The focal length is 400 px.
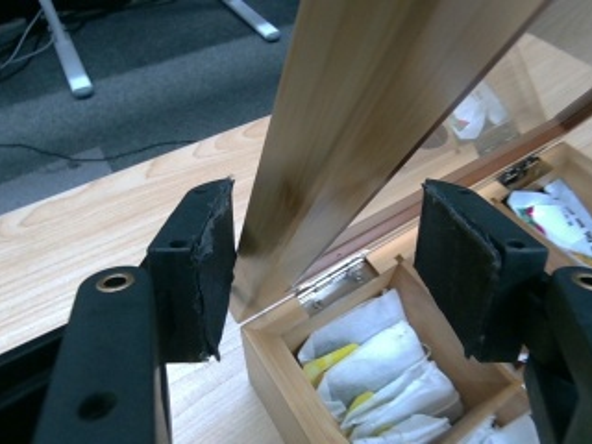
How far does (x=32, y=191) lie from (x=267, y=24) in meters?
1.148

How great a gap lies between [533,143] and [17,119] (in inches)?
61.10

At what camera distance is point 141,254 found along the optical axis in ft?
0.893

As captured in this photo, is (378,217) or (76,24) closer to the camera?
(378,217)

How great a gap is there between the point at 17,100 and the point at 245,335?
161.4 centimetres

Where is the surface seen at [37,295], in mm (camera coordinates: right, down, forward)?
(-161, 46, 250)

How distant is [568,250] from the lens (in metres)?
0.215

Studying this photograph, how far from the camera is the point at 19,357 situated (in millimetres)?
67

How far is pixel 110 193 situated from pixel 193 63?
144.0 cm

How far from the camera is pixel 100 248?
0.898 feet

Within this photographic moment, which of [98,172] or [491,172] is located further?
[98,172]

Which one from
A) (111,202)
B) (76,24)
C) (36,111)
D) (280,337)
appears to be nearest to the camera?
(280,337)

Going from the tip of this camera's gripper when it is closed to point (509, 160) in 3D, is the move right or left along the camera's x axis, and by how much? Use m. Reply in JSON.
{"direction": "right", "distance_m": 0.114}

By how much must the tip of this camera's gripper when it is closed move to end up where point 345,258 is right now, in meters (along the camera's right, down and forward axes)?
(0.012, 0.015, 0.076)

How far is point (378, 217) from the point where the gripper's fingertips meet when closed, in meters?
0.086

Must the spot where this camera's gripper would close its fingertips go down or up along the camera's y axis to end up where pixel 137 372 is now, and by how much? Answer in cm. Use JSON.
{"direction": "down", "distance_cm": 1.8}

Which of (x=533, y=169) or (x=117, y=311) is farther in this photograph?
(x=533, y=169)

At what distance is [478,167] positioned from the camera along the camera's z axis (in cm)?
22.7

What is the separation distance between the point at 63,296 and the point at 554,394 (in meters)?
0.264

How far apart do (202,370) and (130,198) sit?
145mm

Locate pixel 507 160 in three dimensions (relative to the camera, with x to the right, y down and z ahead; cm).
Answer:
(12.4, -3.6, 23.2)

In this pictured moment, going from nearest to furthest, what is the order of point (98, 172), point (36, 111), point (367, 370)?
point (367, 370) → point (98, 172) → point (36, 111)

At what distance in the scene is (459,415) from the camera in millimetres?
173

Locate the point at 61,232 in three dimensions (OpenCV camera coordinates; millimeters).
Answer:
(-163, 7, 280)

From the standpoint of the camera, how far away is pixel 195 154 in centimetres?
33.4

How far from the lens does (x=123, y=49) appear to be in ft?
5.309

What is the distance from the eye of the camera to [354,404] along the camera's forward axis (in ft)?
0.596
